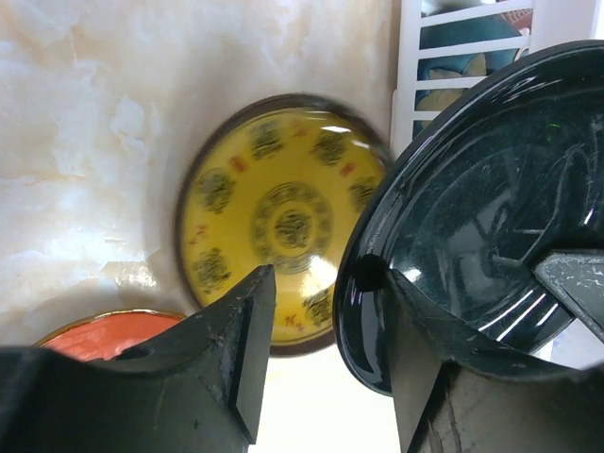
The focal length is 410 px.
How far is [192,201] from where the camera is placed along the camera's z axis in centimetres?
21.3

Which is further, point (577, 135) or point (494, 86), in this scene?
point (577, 135)

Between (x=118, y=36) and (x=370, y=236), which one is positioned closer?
(x=370, y=236)

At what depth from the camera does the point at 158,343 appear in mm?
81

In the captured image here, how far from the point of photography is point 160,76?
0.198 m

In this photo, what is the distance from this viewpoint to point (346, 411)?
353 millimetres

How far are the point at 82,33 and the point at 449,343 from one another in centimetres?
18.5

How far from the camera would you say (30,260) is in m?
0.177

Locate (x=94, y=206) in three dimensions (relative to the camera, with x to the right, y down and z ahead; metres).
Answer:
(-0.094, -0.009, 0.190)

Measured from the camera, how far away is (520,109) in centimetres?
13.4

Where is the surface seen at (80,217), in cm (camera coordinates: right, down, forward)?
(-9.8, -0.4, 18.7)

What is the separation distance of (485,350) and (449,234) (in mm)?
91

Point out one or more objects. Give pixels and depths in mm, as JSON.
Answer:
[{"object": "yellow plate", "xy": [267, 217], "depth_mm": 246}, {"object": "counter", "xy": [32, 142], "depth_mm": 170}]

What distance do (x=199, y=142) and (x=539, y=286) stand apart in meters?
0.186

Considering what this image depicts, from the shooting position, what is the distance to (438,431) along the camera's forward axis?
2.62 inches

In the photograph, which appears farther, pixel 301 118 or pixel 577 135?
pixel 301 118

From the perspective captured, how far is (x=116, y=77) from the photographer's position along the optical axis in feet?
0.609

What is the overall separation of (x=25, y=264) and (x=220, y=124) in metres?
0.112
